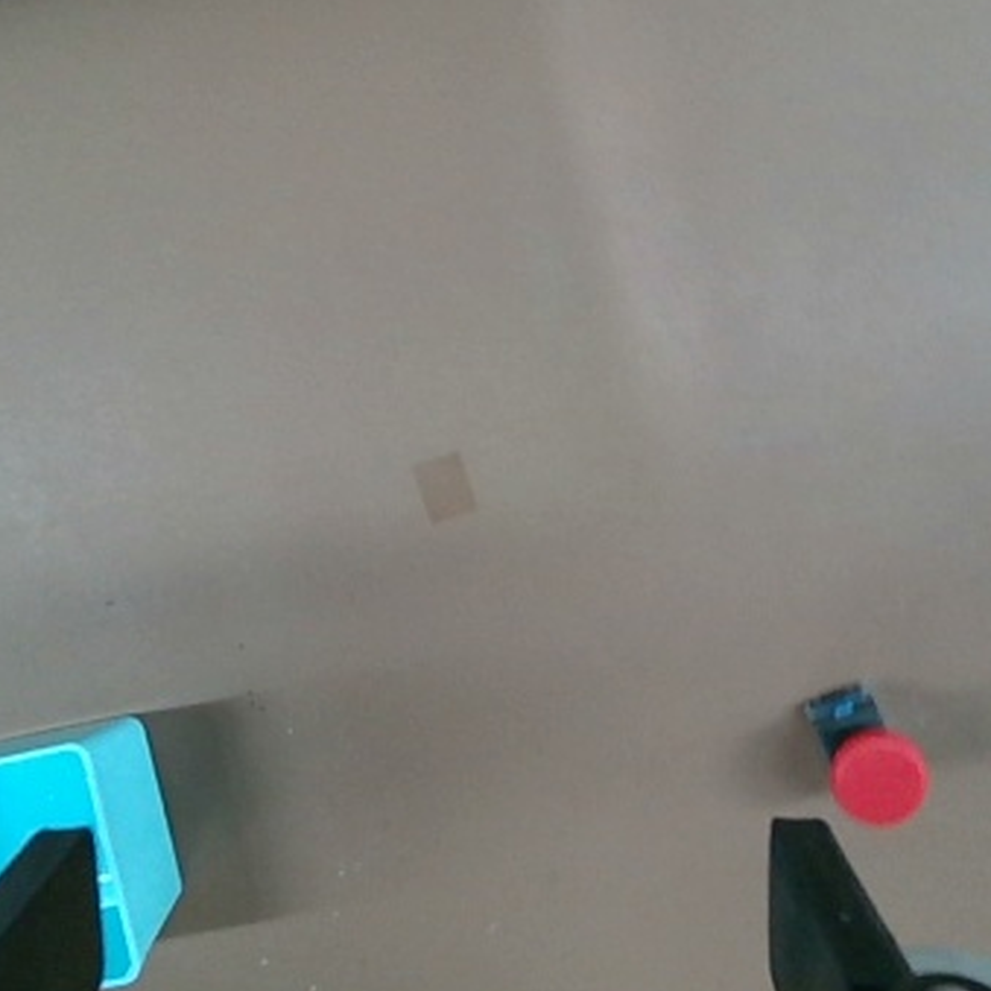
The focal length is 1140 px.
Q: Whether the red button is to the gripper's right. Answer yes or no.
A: Yes.
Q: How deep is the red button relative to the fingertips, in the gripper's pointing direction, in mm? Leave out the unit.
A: 281
